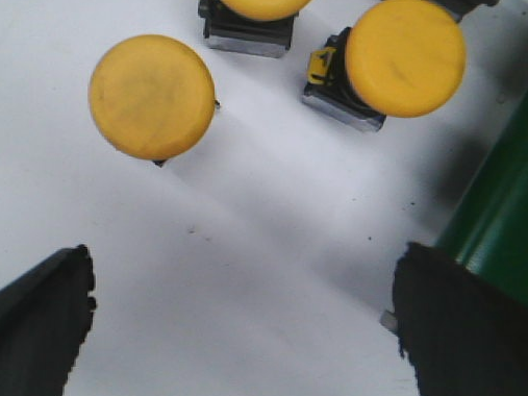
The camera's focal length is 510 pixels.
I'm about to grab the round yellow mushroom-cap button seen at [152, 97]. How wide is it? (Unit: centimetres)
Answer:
Roughly 3.8 centimetres.
